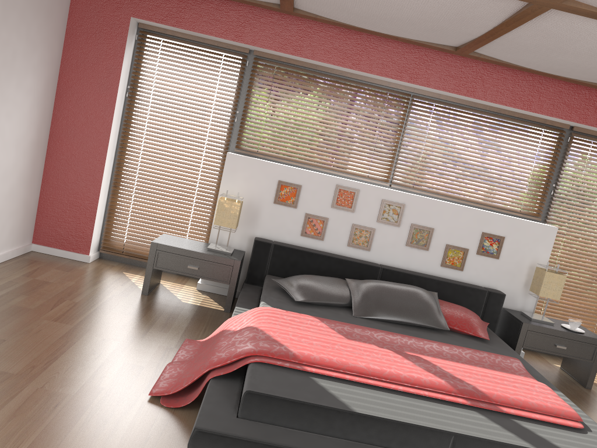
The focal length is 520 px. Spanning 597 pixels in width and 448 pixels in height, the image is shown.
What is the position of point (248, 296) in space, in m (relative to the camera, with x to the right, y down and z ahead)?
(-0.38, 0.55, 3.94)

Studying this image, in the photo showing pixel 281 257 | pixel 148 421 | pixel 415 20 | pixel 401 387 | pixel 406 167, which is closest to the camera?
pixel 148 421

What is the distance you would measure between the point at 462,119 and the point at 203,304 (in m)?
2.74

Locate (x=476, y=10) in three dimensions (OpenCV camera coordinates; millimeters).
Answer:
(1042, -1246, 3023)

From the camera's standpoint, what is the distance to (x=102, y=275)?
425 centimetres

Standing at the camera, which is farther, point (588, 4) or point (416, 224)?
point (416, 224)

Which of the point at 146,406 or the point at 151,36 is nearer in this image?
the point at 146,406

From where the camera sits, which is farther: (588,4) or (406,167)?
(406,167)

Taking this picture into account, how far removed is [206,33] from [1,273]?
2.44 metres

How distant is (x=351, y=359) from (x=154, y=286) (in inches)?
83.3

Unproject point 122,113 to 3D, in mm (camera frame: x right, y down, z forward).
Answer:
(-1548, -970, 4537)

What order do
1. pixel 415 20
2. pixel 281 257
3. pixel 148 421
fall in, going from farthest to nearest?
pixel 281 257
pixel 415 20
pixel 148 421

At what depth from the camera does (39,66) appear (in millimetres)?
3948

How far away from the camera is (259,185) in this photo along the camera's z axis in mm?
4347

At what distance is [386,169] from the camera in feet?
15.2

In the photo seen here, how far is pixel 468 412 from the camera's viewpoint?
8.05 feet

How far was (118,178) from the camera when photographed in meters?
4.58

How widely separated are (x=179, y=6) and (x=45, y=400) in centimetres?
321

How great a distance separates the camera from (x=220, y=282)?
13.1 ft

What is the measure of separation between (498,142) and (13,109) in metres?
3.93

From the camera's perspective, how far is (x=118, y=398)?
247 cm

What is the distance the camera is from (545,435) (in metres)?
2.40

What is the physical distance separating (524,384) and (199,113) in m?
3.27
